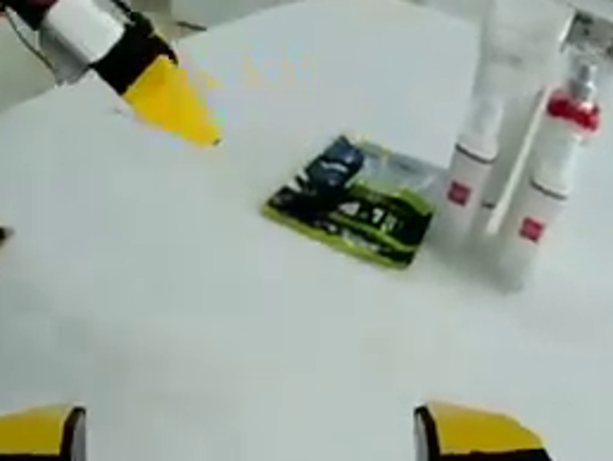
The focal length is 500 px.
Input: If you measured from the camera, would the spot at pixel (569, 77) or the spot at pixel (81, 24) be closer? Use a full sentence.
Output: Between the spot at pixel (569, 77) and the spot at pixel (81, 24), the one closer to the camera is the spot at pixel (81, 24).
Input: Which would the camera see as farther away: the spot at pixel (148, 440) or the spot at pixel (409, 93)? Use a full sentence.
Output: Of the spot at pixel (148, 440) and the spot at pixel (409, 93), the one sitting further away is the spot at pixel (409, 93).
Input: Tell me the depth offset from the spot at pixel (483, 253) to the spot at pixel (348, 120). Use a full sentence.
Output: The front-to-back separation from the spot at pixel (483, 253) back to the spot at pixel (348, 120) is 0.144 m.
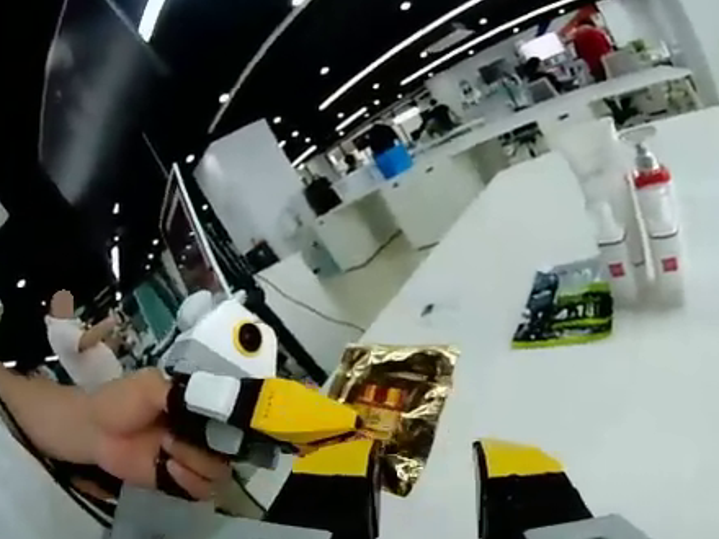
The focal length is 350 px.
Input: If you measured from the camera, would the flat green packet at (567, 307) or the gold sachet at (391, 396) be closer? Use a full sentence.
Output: Between the flat green packet at (567, 307) and the gold sachet at (391, 396), the one closer to the camera is the gold sachet.
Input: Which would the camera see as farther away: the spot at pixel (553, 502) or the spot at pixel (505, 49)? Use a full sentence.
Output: Of the spot at pixel (553, 502) and the spot at pixel (505, 49), the one sitting further away is the spot at pixel (505, 49).
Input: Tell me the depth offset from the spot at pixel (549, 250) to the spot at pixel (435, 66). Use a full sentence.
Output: The front-to-back separation from the spot at pixel (549, 250) back to the spot at pixel (435, 66) is 4.617 m.
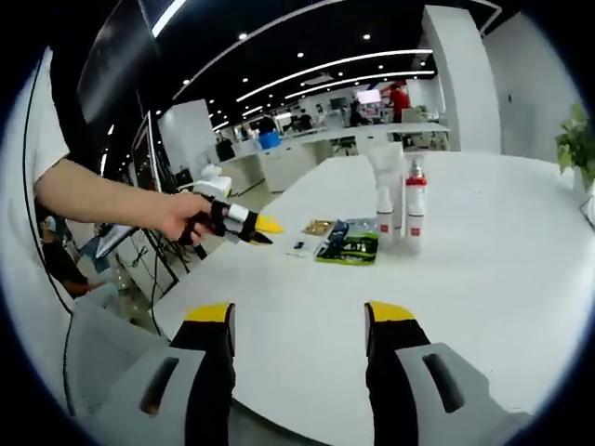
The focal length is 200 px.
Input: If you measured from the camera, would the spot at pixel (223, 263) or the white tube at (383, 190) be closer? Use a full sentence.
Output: Between the spot at pixel (223, 263) and the white tube at (383, 190), the one closer to the camera is the white tube at (383, 190).
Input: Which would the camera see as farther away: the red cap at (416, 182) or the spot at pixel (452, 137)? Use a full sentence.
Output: Of the red cap at (416, 182) and the spot at pixel (452, 137), the one sitting further away is the spot at pixel (452, 137).
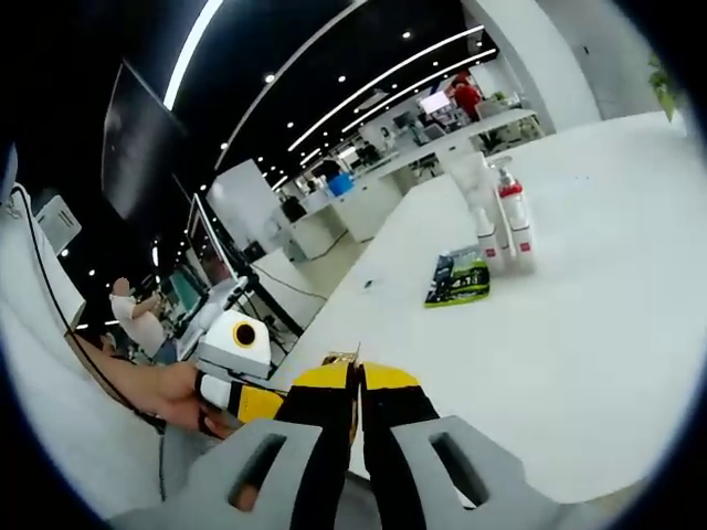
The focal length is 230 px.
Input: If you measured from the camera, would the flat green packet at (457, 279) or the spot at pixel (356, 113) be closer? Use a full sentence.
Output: Between the flat green packet at (457, 279) and the spot at pixel (356, 113), the one closer to the camera is the flat green packet at (457, 279).
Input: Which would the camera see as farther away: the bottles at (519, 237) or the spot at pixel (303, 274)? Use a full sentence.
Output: Of the bottles at (519, 237) and the spot at pixel (303, 274), the one sitting further away is the spot at pixel (303, 274).
